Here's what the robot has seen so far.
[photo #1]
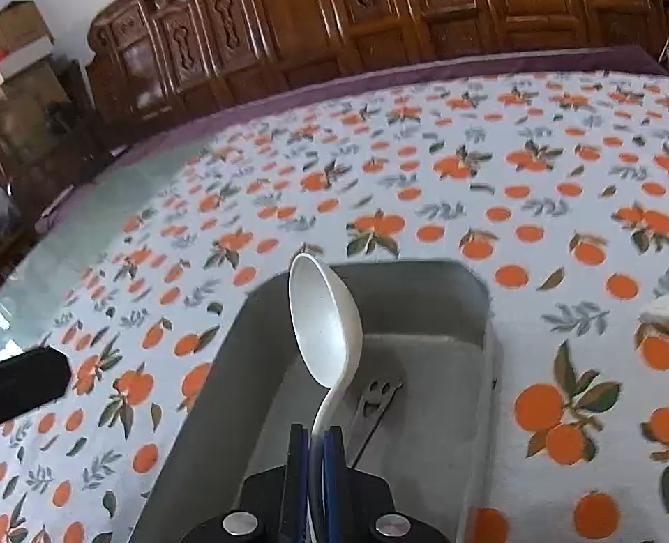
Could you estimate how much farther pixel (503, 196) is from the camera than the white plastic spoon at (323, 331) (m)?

0.141 meters.

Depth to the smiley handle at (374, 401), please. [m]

0.210 meters.

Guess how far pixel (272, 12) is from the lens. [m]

1.218 meters.

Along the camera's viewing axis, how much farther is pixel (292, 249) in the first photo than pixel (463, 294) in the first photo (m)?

0.152 meters.

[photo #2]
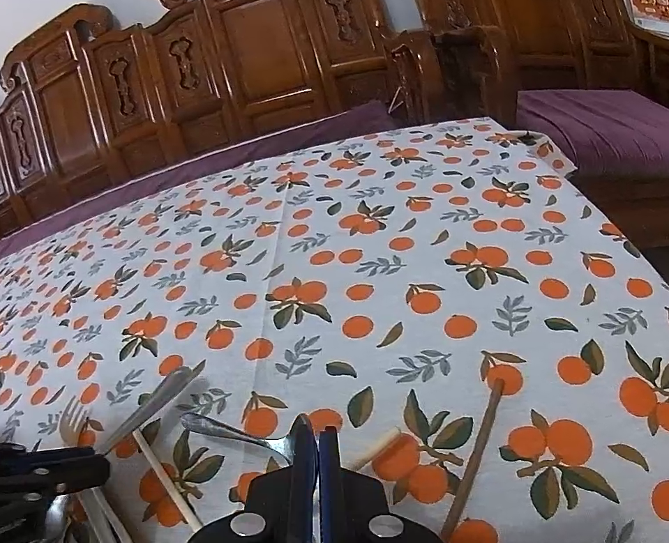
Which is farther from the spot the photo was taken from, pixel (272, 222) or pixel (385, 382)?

Pixel (272, 222).

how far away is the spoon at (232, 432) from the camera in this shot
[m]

0.231 meters.

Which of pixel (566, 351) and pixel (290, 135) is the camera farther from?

Pixel (290, 135).

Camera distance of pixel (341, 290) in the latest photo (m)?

0.321 meters.

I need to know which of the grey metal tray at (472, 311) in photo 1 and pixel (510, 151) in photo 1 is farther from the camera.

Pixel (510, 151) in photo 1.

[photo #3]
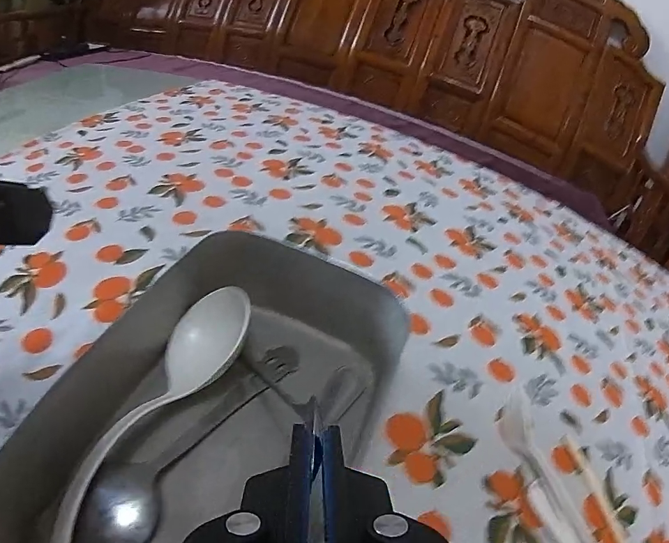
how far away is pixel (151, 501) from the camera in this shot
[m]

0.160 meters.

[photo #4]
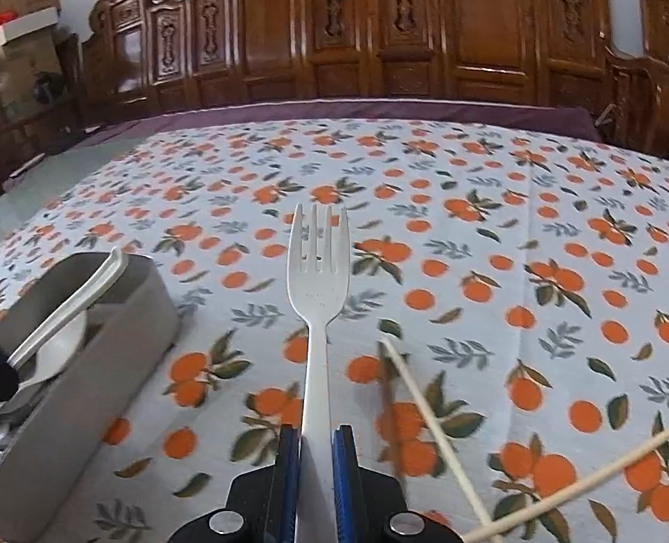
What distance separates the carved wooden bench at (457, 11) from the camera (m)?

1.049 meters.

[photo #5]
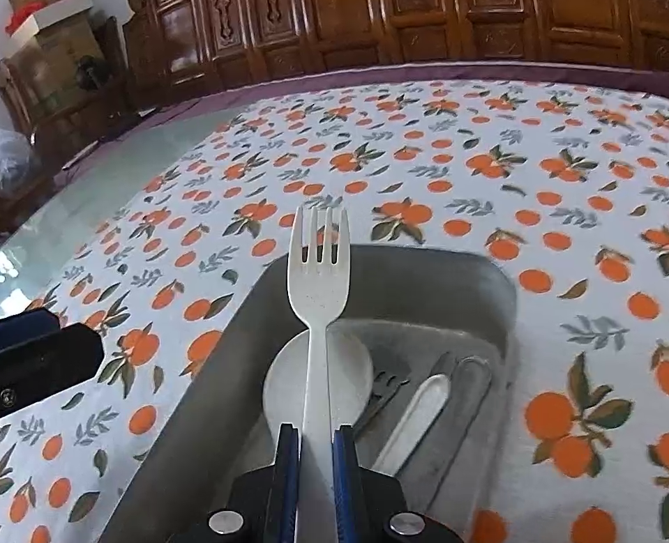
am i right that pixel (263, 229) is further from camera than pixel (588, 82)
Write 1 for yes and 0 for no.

0

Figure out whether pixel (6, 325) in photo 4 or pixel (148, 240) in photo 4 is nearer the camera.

Pixel (6, 325) in photo 4.

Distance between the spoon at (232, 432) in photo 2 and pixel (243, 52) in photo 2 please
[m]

1.200 meters.

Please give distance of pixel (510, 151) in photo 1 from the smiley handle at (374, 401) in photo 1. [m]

0.276 meters.

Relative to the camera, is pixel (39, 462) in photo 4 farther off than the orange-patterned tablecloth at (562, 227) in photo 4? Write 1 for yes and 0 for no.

0

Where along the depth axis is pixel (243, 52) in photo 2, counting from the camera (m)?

1.144 meters.

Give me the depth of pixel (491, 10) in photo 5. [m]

0.984 meters.

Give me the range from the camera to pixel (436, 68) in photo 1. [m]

1.026 meters.

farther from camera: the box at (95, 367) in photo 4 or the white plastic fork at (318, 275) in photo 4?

The box.

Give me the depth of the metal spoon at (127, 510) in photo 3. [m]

0.152 meters.

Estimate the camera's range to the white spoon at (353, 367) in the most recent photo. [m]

0.193 meters.

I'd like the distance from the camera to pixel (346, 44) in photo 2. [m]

1.119 meters.

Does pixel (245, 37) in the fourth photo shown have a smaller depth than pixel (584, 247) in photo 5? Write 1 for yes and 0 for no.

0

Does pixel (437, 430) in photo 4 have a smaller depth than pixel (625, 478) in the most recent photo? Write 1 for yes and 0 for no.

0

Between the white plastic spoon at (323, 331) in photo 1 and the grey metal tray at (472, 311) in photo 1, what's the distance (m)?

0.076 meters.

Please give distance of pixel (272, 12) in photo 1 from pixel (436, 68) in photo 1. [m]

0.587 meters.

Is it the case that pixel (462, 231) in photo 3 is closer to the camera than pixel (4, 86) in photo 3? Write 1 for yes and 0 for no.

1

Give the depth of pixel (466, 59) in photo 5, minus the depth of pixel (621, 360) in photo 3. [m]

0.755 meters.

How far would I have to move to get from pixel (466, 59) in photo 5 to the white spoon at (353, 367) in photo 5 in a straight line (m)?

1.176 meters.

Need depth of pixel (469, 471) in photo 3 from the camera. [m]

0.214 meters.

